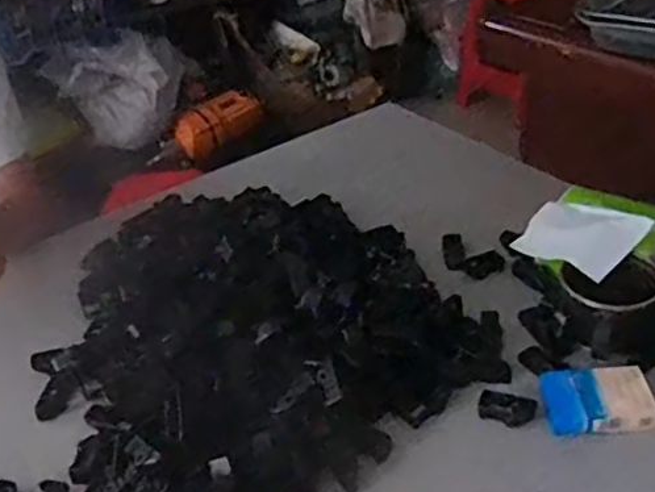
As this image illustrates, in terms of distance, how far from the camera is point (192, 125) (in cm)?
192.1

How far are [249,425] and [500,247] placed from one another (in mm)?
382

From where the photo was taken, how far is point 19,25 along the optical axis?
169.2 centimetres

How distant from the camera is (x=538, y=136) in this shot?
3.140ft

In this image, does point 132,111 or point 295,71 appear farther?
point 295,71

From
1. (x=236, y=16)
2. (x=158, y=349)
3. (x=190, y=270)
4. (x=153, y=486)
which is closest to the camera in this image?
(x=153, y=486)

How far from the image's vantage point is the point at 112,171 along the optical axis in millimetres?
1856

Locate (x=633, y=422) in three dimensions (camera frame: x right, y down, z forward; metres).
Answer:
(0.257, 0.149, 0.630)

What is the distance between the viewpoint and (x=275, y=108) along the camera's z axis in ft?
7.051

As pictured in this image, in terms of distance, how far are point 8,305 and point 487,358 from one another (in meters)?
0.590

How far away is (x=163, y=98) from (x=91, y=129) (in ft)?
0.635

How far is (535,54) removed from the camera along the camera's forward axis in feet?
2.828

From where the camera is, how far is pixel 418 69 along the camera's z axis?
2.330m

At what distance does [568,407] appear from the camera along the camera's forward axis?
0.655m

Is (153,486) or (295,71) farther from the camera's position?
(295,71)

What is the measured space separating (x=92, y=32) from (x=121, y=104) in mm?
180

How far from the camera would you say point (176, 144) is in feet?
6.270

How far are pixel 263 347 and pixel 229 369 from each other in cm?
3.5

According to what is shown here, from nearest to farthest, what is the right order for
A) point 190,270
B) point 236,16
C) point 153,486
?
point 153,486 → point 190,270 → point 236,16

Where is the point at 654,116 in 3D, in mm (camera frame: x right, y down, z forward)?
(344, -136, 782)

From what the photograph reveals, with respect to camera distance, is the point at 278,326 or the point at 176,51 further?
the point at 176,51

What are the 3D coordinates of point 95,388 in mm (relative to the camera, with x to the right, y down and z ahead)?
(-222, 137, 722)

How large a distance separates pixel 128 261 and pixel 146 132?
1099mm
